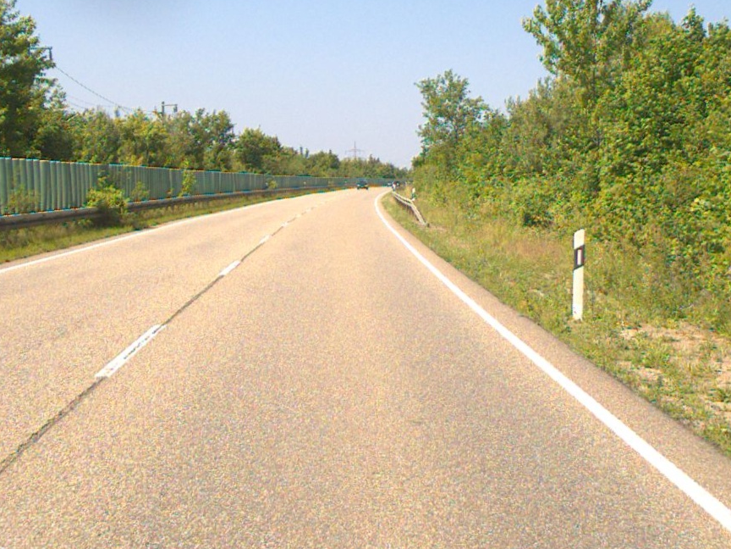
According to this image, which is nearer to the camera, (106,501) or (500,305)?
(106,501)

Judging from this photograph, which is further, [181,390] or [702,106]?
[702,106]

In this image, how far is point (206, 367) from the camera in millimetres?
11359

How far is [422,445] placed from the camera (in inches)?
322

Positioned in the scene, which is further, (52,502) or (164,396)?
(164,396)

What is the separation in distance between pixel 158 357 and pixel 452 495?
212 inches

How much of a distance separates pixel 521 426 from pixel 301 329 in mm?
5658

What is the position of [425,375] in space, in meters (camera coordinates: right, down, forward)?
(0.49, 0.78, 11.15)

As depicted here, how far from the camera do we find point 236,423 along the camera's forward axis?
8.83 metres

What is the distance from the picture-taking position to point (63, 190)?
3636cm

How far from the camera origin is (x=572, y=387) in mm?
10682

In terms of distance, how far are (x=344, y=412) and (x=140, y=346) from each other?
12.3 ft

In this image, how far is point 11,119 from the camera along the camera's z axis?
41.7 m

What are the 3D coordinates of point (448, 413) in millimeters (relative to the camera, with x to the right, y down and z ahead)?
(568, 900, 9402)

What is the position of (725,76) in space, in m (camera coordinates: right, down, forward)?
(6.53, -3.41, 24.63)

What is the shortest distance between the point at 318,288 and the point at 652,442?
11.9 meters

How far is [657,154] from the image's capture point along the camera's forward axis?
996 inches

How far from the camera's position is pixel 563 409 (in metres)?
9.63

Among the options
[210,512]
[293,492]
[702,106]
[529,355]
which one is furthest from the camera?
[702,106]

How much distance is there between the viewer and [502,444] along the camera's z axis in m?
8.43

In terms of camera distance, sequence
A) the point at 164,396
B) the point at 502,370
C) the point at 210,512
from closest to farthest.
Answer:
the point at 210,512 < the point at 164,396 < the point at 502,370

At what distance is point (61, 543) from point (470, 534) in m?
1.77

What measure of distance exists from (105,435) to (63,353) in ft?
12.7
